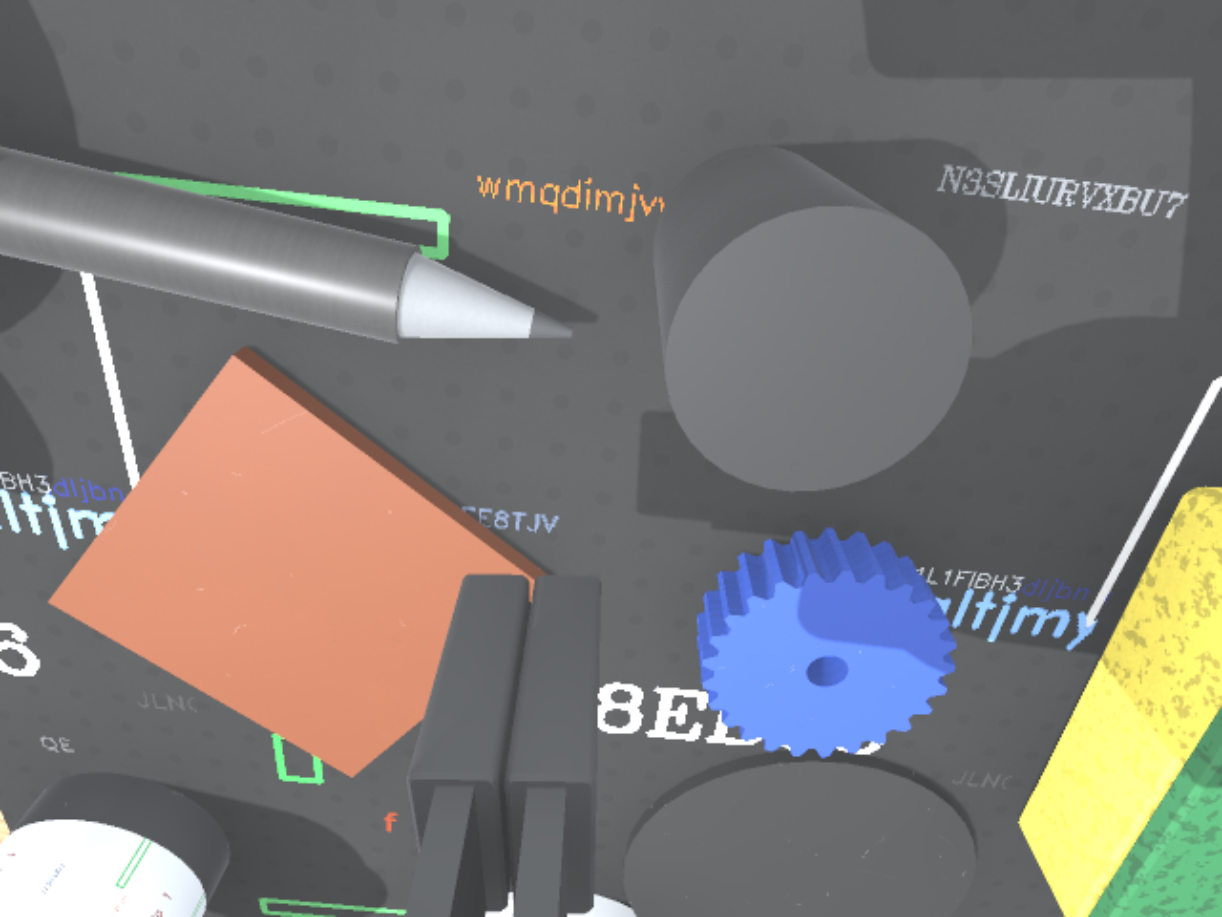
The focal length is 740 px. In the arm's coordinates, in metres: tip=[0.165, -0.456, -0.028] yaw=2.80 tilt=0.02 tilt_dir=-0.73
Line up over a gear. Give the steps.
Gear: at (814, 619)
Spot straight below the gripper: (564, 457)
Error right in the picture ~ 0.055 m
Error up in the picture ~ -0.029 m
Picture right, in the arm's axes = (cos(yaw), sin(yaw)) = (cos(2.80), sin(2.80)) = (-0.942, 0.335)
Picture up, in the arm's axes = (-sin(yaw), cos(yaw)) = (-0.335, -0.942)
Move = error right * picture right + error up * picture up = 0.055 * (-0.942, 0.335) + (-0.029) * (-0.335, -0.942) = (-0.042, 0.046) m
Target = tip + move = (0.165, -0.456) + (-0.042, 0.046) = (0.123, -0.410) m
Distance to move = sqrt((-0.042)**2 + 0.046**2) = 0.062 m
Already lined up (within 0.02 m)? 0.062 >= 0.02, so no
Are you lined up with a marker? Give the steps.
Marker: at (245, 256)
Spot straight below the gripper: (564, 457)
Error right in the picture ~ -0.051 m
Error up in the picture ~ 0.045 m
Picture right, in the arm's axes = (cos(yaw), sin(yaw)) = (cos(2.80), sin(2.80)) = (-0.942, 0.335)
Picture up, in the arm's axes = (-sin(yaw), cos(yaw)) = (-0.335, -0.942)
Move = error right * picture right + error up * picture up = -0.051 * (-0.942, 0.335) + 0.045 * (-0.335, -0.942) = (0.033, -0.059) m
Target = tip + move = (0.165, -0.456) + (0.033, -0.059) = (0.198, -0.515) m
Distance to move = sqrt(0.033**2 + (-0.059)**2) = 0.068 m
Lined up (within 0.02 m)? 0.068 >= 0.02, so no
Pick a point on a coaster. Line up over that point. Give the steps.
Coaster: at (800, 841)
Spot straight below the gripper: (564, 457)
Error right in the picture ~ 0.068 m
Error up in the picture ~ -0.122 m
Picture right, in the arm's axes = (cos(yaw), sin(yaw)) = (cos(2.80), sin(2.80)) = (-0.942, 0.335)
Picture up, in the arm's axes = (-sin(yaw), cos(yaw)) = (-0.335, -0.942)
Move = error right * picture right + error up * picture up = 0.068 * (-0.942, 0.335) + (-0.122) * (-0.335, -0.942) = (-0.023, 0.138) m
Target = tip + move = (0.165, -0.456) + (-0.023, 0.138) = (0.142, -0.318) m
Distance to move = sqrt((-0.023)**2 + 0.138**2) = 0.140 m
Already lined up (within 0.02 m)? 0.140 >= 0.02, so no
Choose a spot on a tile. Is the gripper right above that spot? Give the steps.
Tile: at (287, 568)
Spot straight below the gripper: (564, 457)
Error right in the picture ~ -0.063 m
Error up in the picture ~ -0.029 m
Picture right, in the arm's axes = (cos(yaw), sin(yaw)) = (cos(2.80), sin(2.80)) = (-0.942, 0.335)
Picture up, in the arm's axes = (-sin(yaw), cos(yaw)) = (-0.335, -0.942)
Move = error right * picture right + error up * picture up = -0.063 * (-0.942, 0.335) + (-0.029) * (-0.335, -0.942) = (0.069, 0.006) m
Target = tip + move = (0.165, -0.456) + (0.069, 0.006) = (0.234, -0.450) m
Distance to move = sqrt(0.069**2 + 0.006**2) = 0.069 m
Lined up (within 0.02 m)? 0.069 >= 0.02, so no
